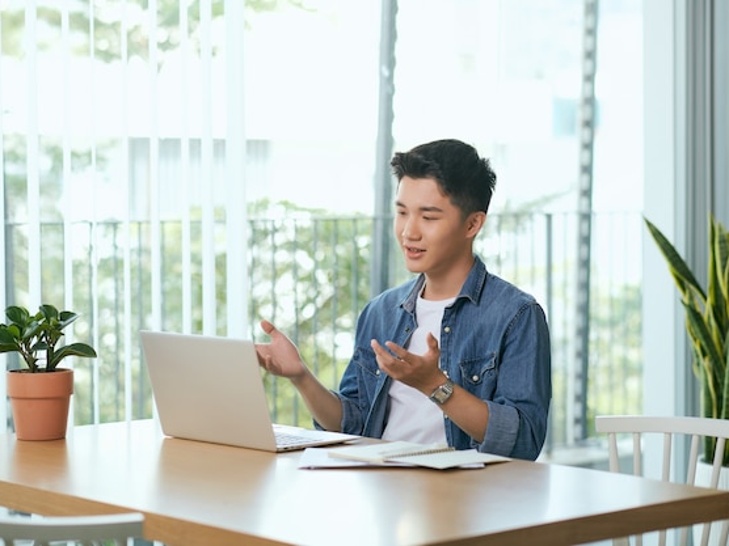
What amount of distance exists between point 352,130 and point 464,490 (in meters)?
4.22

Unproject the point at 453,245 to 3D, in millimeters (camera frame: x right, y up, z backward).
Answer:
(186, 58, -4323)

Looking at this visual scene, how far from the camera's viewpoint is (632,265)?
8.71 meters

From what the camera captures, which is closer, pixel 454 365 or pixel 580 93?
pixel 454 365

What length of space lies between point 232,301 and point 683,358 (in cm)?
204

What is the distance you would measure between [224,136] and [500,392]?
5.94 ft

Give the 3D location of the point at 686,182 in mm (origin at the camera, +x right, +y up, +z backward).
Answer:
(1113, 313, -7098)

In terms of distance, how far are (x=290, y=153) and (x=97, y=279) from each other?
68.1 inches

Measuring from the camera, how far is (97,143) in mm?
5351

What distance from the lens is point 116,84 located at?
5357mm

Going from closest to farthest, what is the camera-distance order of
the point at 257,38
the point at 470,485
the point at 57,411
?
the point at 470,485 < the point at 57,411 < the point at 257,38

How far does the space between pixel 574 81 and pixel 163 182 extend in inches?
120

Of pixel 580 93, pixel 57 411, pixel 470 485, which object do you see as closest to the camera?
pixel 470 485

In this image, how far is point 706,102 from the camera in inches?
279

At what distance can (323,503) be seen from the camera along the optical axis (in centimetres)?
301

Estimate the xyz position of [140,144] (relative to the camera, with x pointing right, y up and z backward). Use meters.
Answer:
(-0.59, 0.34, -5.45)

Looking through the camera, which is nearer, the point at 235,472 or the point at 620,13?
the point at 235,472

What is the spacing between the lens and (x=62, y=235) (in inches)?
210

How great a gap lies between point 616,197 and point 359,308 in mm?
1535

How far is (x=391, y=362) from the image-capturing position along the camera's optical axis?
3.60 meters

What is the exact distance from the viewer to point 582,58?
827cm

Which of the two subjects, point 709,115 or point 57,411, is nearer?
point 57,411

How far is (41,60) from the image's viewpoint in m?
5.18
